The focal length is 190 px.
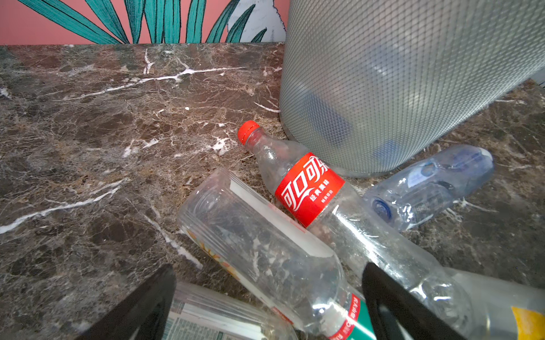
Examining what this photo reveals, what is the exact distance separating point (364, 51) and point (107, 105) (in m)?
0.338

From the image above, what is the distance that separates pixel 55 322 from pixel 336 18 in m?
0.324

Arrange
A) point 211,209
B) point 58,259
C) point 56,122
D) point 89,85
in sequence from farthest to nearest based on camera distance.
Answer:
point 89,85, point 56,122, point 58,259, point 211,209

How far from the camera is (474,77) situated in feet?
0.439

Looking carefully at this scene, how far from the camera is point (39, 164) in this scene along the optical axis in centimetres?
22.8

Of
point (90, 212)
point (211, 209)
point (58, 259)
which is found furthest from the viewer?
point (90, 212)

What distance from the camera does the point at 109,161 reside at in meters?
0.238

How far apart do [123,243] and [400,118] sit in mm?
294

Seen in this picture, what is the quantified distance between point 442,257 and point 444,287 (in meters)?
0.092

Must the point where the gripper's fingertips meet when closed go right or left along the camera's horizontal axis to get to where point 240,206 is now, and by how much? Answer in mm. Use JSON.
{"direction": "left", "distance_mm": 21}

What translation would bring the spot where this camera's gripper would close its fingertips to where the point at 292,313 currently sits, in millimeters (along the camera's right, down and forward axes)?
(19, 48, 40)

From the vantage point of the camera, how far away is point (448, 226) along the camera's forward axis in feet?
0.777

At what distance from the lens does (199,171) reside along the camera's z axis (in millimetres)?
243

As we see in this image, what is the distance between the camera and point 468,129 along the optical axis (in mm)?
331

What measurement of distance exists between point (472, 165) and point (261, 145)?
0.244m

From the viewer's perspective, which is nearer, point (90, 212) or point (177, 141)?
point (90, 212)

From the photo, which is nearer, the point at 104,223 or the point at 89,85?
the point at 104,223

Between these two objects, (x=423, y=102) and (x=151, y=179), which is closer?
(x=423, y=102)

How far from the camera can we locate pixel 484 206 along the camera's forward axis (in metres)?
0.256

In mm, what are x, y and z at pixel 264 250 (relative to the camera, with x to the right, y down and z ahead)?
(-2, 62, 145)

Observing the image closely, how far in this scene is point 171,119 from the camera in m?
0.279

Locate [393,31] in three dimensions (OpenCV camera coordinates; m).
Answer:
(0.086, -0.084, 0.129)

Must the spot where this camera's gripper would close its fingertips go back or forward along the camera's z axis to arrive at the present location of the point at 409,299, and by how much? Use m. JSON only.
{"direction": "back", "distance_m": 0.025}

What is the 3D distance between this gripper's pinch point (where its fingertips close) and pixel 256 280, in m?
0.053

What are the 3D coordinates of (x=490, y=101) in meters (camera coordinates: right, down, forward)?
(0.185, -0.049, 0.158)

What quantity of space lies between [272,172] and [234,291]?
0.374 ft

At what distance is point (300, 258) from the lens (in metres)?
0.146
